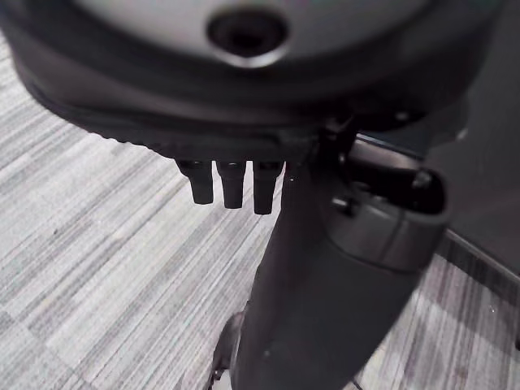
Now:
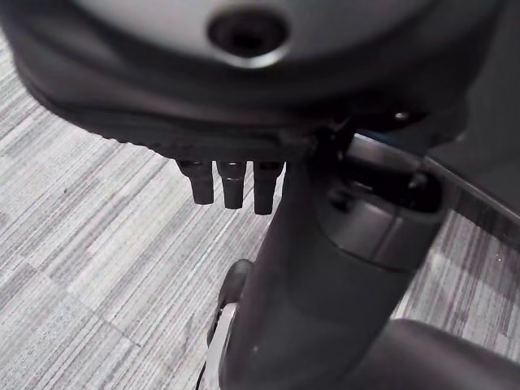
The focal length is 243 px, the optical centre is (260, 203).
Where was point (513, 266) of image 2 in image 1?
[509, 317]
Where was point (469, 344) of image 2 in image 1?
out of view
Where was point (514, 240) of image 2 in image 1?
[505, 290]
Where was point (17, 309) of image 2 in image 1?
out of view
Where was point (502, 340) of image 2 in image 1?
out of view
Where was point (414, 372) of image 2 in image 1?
out of view
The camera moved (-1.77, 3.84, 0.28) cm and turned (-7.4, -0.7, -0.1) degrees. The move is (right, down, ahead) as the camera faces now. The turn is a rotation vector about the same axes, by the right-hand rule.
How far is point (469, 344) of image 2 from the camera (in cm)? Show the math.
Match in image 1: out of view, so can't triangulate
Estimated depth ≈ 50.3 cm
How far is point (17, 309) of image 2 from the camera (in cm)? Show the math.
Match in image 1: out of view, so can't triangulate
Estimated depth ≈ 65.4 cm
